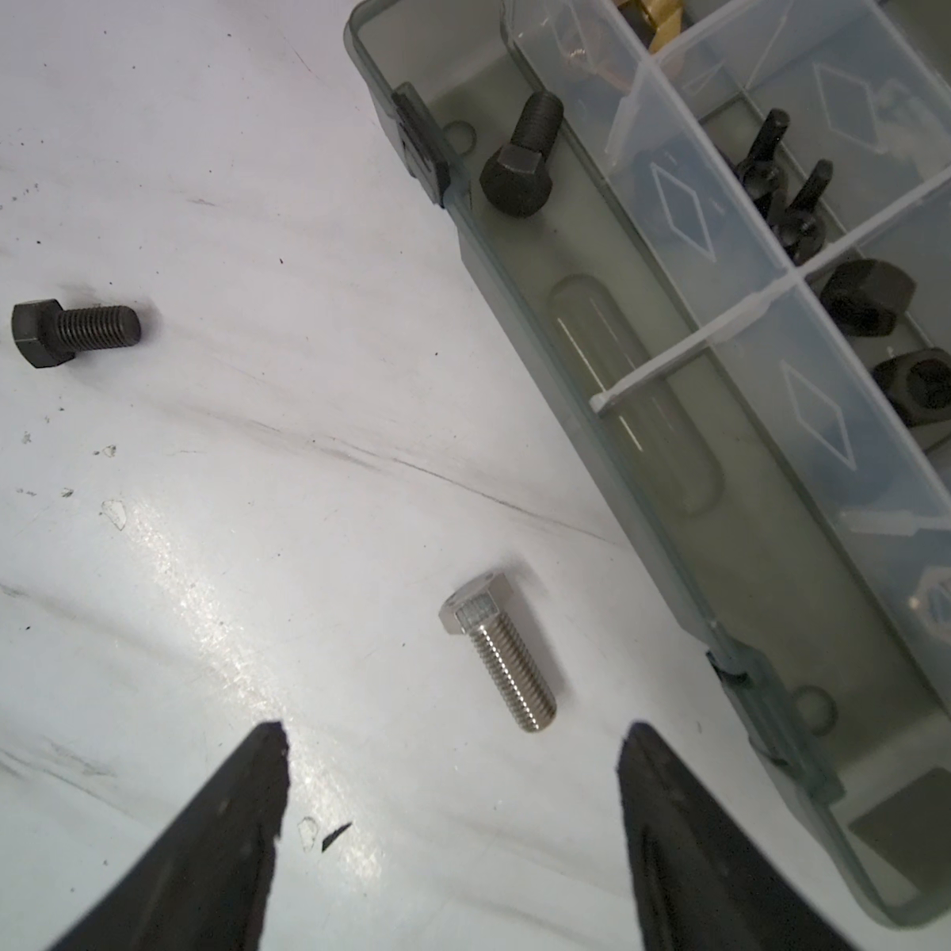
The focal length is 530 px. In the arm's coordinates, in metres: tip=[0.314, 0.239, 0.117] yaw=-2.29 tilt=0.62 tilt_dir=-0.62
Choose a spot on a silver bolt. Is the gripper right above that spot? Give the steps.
Silver bolt: at (500, 662)
Going straight down, the gripper lands at: (475, 655)
Gap right in the picture ≈ 0.009 m
Gap up in the picture ≈ 0.001 m
Picture right, in the arm's axes = (cos(yaw), sin(yaw)) = (cos(-2.29), sin(-2.29)) = (-0.659, -0.752)
Picture up, in the arm's axes = (-sin(yaw), cos(yaw)) = (0.752, -0.659)
Move = gap right × picture right + gap up × picture up = 0.009 × (-0.659, -0.752) + 0.001 × (0.752, -0.659) = (-0.005, -0.007) m
Target = tip + move = (0.314, 0.239) + (-0.005, -0.007) = (0.309, 0.232) m
Distance to move = √((-0.005)² + (-0.007)²) = 0.009 m
Lined up (within 0.02 m)? 0.009 < 0.02, so yes
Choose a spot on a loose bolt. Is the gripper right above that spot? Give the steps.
Loose bolt: at (72, 329)
Going straight down, the gripper lands at: (475, 655)
Gap right in the picture ≈ -0.158 m
Gap up in the picture ≈ 0.114 m
Picture right, in the arm's axes = (cos(yaw), sin(yaw)) = (cos(-2.29), sin(-2.29)) = (-0.659, -0.752)
Picture up, in the arm's axes = (-sin(yaw), cos(yaw)) = (0.752, -0.659)
Move = gap right × picture right + gap up × picture up = -0.158 × (-0.659, -0.752) + 0.114 × (0.752, -0.659) = (0.190, 0.044) m
Target = tip + move = (0.314, 0.239) + (0.190, 0.044) = (0.504, 0.283) m
Distance to move = √(0.190² + 0.044²) = 0.195 m
Lined up (within 0.02 m)? 0.195 ≥ 0.02, so no
